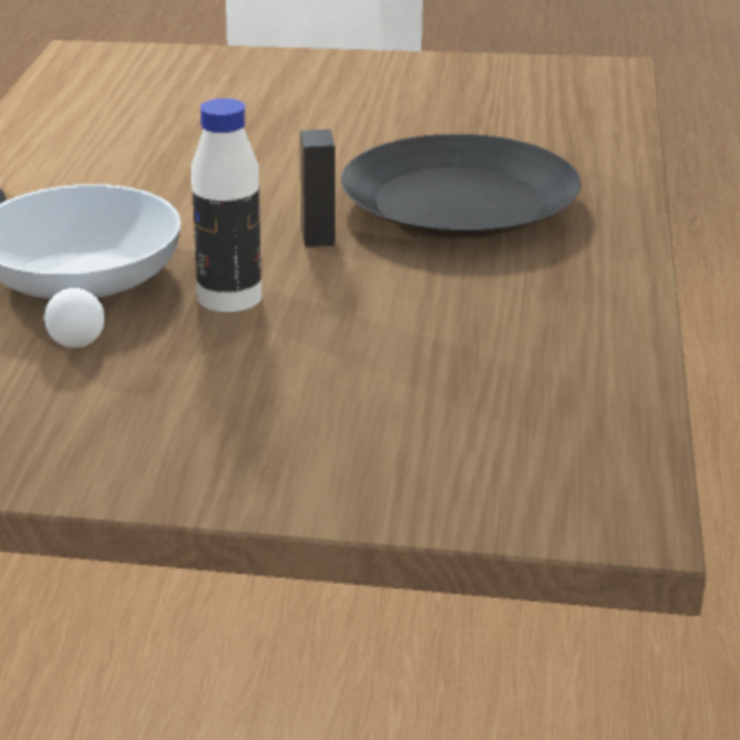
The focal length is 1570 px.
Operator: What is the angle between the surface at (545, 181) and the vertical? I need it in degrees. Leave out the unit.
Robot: 57
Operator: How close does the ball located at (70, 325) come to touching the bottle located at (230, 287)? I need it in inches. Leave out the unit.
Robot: 3
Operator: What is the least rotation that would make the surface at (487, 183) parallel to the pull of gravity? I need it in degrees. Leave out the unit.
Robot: 90
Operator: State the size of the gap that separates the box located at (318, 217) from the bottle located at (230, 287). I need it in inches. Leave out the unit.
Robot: 3
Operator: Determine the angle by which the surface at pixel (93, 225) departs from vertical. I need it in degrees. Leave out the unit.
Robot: 53
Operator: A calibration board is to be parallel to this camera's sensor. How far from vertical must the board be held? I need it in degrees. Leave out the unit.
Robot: 30
